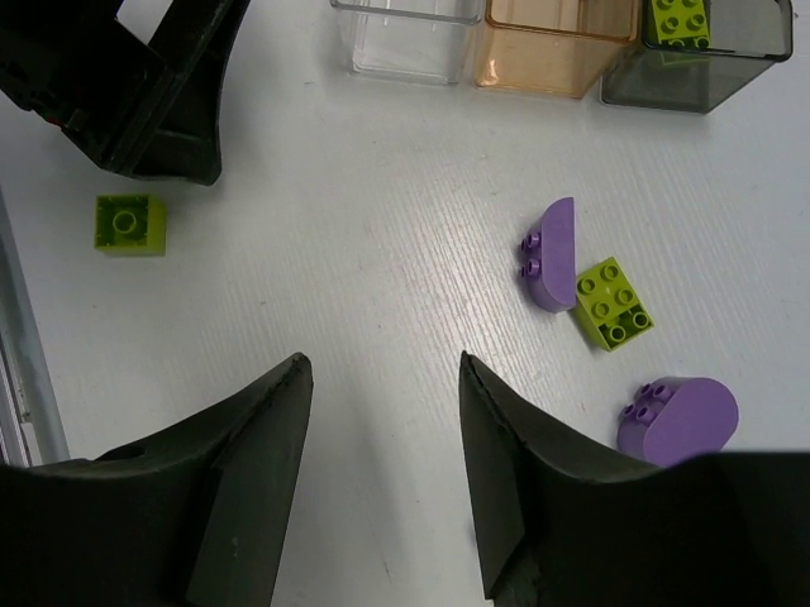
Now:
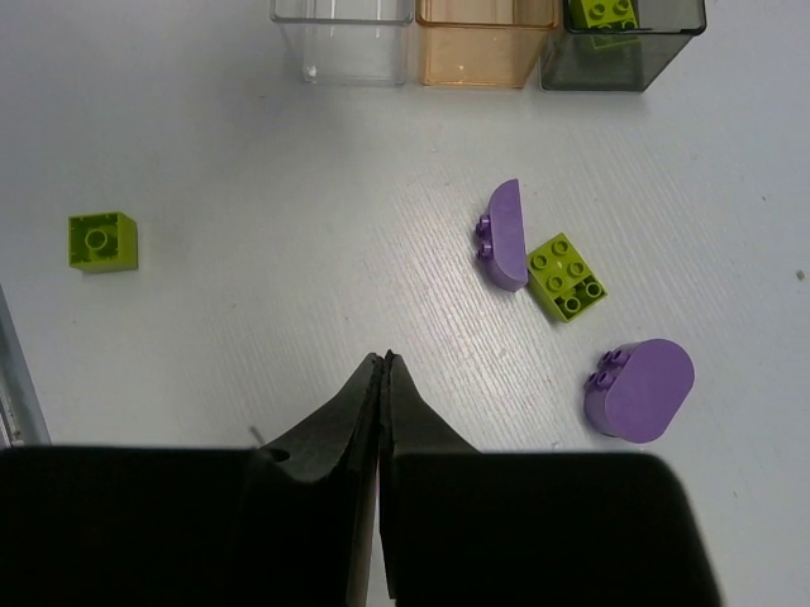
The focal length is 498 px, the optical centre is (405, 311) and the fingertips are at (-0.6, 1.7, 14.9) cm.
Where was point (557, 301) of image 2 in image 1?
[601, 328]
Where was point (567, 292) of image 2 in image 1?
[612, 320]
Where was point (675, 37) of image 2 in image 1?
[755, 61]
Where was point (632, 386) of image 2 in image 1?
[673, 424]
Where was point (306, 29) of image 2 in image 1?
[359, 17]
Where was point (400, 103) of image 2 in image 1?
[451, 103]
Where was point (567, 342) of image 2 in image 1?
[606, 370]
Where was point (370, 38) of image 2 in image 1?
[425, 32]
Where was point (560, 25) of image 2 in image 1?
[637, 39]
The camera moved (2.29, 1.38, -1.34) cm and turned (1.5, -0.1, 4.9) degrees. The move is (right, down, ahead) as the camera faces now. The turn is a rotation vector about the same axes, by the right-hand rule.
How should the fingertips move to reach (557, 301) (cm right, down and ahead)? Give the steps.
In image 1: (601, 328)
Lens distortion: small
Without the rotation = (601, 328) rotated by (-1.5, 0.1, -4.9) degrees = (603, 324)
Shift in x = 603 - 557 = 46 px
Pixels from centre = 603 - 405 = 198 px
Depth = (focal length × move right - pixels from centre × move ahead) / shift = (498 × 2.29 - 198 × (-1.34)) / 46 = (1140.42 - (-265.32)) / 46 = 1405.74 / 46 = 30.6 cm
Right of the camera = (x - centre x) × depth / focal length = (557 - 405) × 30.6 / 498 = 9.3 cm
Down from the camera = (y - centre y) × depth / focal length = (301 - 311) × 30.6 / 498 = -0.6 cm
From the fingertips = (right, down, depth) - fingertips = (9.3, -0.6, 30.6) - (-0.6, 1.7, 14.9) = (9.9, -2.3, 15.7) cm
Between the fingers? no
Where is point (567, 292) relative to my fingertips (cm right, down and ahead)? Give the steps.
In image 1: (612, 320)
Lens distortion: small
Without the rotation = (612, 320) rotated by (-1.5, 0.1, -4.9) degrees = (614, 315)
Shift in x = 614 - 567 = 47 px
Pixels from centre = 614 - 405 = 209 px
Depth = (focal length × move right - pixels from centre × move ahead) / shift = (498 × 2.29 - 209 × (-1.34)) / 47 = (1140.42 - (-280.06)) / 47 = 1420.48 / 47 = 30.2 cm
Right of the camera = (x - centre x) × depth / focal length = (567 - 405) × 30.2 / 498 = 9.8 cm
Down from the camera = (y - centre y) × depth / focal length = (292 - 311) × 30.2 / 498 = -1.2 cm
From the fingertips = (right, down, depth) - fingertips = (9.8, -1.2, 30.2) - (-0.6, 1.7, 14.9) = (10.4, -2.9, 15.3) cm
Between the fingers? no
